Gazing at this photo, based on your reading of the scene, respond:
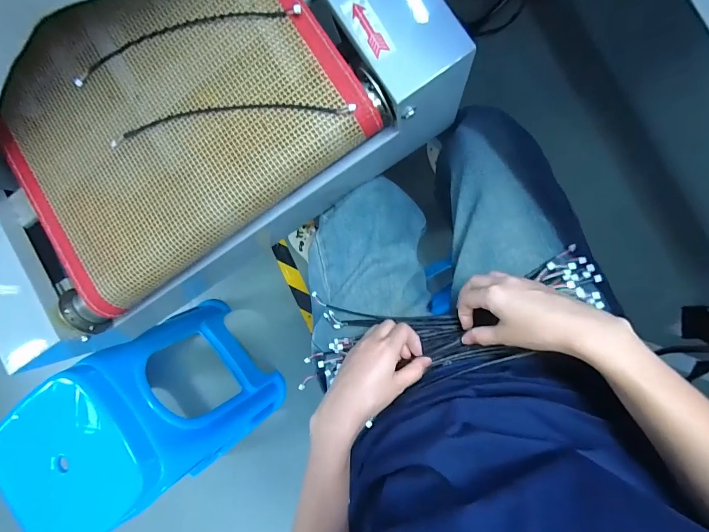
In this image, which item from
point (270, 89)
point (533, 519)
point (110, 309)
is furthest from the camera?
point (110, 309)

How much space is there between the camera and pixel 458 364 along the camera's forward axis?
38.6 centimetres

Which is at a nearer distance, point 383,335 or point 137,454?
point 383,335

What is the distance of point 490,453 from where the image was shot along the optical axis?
0.291m

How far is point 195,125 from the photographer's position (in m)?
0.390

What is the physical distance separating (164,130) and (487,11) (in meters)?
0.879

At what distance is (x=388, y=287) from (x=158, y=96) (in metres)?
0.348

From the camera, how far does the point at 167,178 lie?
393 millimetres

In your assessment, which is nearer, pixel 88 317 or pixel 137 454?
pixel 88 317

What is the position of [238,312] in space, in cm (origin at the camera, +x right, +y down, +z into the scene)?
(-33.3, 13.3, 101.8)

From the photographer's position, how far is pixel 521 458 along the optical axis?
28.2 centimetres

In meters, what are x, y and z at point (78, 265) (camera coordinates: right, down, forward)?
(-0.322, -0.001, 0.409)

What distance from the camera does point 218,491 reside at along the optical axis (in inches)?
78.98

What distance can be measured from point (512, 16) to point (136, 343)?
1.142 metres

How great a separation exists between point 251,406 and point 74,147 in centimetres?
67.8

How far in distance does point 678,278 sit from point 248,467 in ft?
7.225

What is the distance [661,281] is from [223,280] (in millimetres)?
1033

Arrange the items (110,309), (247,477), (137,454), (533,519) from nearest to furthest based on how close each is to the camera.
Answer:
(533,519) < (110,309) < (137,454) < (247,477)

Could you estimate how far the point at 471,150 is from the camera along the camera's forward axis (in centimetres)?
46.2

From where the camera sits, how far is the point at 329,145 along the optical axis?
0.374 m

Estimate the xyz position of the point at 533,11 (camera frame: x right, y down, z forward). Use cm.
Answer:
(43.0, -61.3, 87.1)

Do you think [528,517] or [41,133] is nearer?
[528,517]

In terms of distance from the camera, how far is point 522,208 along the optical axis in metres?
0.424
